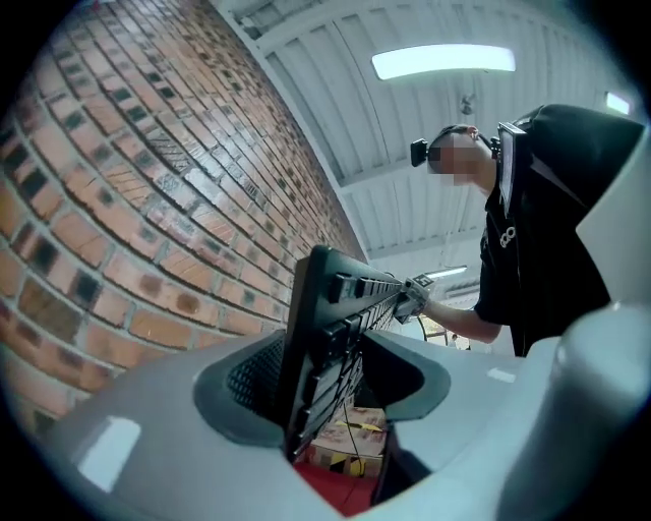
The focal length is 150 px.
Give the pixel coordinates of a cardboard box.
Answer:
(342, 452)

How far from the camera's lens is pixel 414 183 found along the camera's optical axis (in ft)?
5.418

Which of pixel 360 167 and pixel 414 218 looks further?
pixel 414 218

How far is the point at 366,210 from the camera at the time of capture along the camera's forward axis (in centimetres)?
208.6

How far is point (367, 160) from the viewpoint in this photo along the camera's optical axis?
4.890ft

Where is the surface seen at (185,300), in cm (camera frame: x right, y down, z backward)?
(-26.5, 8.2, -22.8)

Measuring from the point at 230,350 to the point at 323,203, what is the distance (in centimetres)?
105.1

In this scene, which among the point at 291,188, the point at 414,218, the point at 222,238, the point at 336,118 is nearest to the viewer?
the point at 222,238

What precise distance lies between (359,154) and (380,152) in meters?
0.231

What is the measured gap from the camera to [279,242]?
526 millimetres

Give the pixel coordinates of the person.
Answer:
(539, 233)

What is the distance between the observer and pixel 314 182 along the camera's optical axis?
0.947m

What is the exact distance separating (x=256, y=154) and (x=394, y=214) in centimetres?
207.5

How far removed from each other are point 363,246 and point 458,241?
176.5cm

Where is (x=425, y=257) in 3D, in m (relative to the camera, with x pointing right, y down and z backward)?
(2.148, 0.002, -2.937)

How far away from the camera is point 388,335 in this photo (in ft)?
0.312

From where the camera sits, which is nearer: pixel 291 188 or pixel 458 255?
pixel 291 188

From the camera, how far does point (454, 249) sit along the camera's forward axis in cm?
262.1

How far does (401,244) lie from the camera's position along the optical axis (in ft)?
8.741
